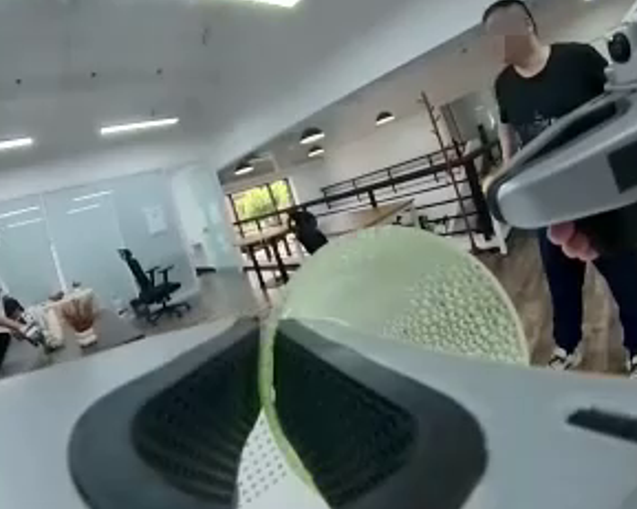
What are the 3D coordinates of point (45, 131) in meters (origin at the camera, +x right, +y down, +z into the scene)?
(-4.087, -1.643, 3.734)

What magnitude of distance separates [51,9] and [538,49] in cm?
374.9

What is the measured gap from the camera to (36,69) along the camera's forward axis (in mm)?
2684

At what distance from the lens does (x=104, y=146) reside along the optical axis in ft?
14.434

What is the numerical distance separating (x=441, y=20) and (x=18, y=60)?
467.4 cm

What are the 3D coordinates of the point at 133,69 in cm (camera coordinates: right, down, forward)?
(-259.1, -250.8, 369.3)

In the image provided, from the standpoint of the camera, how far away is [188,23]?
310.8 centimetres

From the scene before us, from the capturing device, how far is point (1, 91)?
273.0cm

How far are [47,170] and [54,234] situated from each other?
0.974 metres

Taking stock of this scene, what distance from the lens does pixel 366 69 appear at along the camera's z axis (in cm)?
343.2

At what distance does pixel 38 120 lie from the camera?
3.633m

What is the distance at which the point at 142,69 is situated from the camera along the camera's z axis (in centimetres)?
378.1

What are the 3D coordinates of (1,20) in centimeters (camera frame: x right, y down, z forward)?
(-290.3, -196.4, 169.3)

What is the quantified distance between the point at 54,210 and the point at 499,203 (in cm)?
547.6

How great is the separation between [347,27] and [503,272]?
10.134 ft

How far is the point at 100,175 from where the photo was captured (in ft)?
14.436

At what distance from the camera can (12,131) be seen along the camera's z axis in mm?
3356
